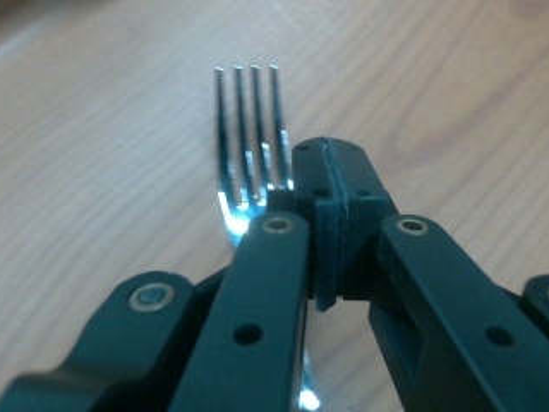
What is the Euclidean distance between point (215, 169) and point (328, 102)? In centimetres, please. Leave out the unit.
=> 4.7
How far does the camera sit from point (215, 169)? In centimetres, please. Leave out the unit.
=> 12.3
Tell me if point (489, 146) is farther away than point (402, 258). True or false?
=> True.
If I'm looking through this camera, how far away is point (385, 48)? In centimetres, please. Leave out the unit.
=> 13.9
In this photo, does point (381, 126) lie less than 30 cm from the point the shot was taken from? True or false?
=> True.
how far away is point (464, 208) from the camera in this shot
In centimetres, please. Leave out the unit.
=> 13.8
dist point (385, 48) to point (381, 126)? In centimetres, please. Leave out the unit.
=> 3.1
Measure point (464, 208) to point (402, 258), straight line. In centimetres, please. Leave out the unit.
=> 8.5
